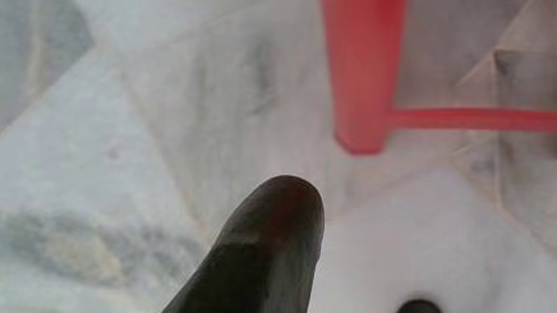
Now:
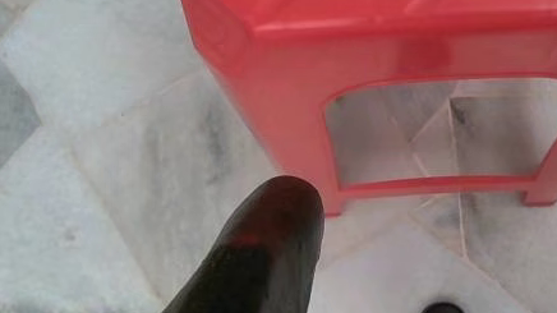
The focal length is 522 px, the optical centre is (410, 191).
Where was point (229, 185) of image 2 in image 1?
[272, 117]
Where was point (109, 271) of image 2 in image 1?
[149, 190]
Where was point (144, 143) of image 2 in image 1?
[193, 71]
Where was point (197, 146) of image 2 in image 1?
[244, 77]
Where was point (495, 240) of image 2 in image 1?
[528, 189]
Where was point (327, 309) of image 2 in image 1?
[360, 243]
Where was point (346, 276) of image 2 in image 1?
[381, 212]
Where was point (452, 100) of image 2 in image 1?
[496, 52]
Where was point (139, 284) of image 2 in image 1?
[178, 205]
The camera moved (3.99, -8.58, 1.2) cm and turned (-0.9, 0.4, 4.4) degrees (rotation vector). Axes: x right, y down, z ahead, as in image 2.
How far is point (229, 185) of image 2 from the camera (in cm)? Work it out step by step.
In image 1: (272, 117)
Lens distortion: small
Without the rotation = (272, 117) rotated by (0.9, -0.4, -4.4) degrees = (262, 119)
Parallax in y = 119 - 185 = -66 px
Pixels from centre = 119 - 191 = -72 px
Depth = (focal length * move down - pixels from centre * move ahead) / parallax = (522 * (-8.58) - (-72) * 1.2) / (-66) = (-4478.76 - (-86.4)) / (-66) = -4392.36 / (-66) = 66.6 cm
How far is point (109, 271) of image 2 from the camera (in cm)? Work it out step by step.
In image 1: (149, 190)
Lens distortion: small
Without the rotation = (149, 190) rotated by (0.9, -0.4, -4.4) degrees = (145, 202)
Parallax in y = 202 - 271 = -69 px
Pixels from centre = 202 - 191 = 11 px
Depth = (focal length * move down - pixels from centre * move ahead) / parallax = (522 * (-8.58) - 11 * 1.2) / (-69) = (-4478.76 - 13.2) / (-69) = -4491.96 / (-69) = 65.1 cm
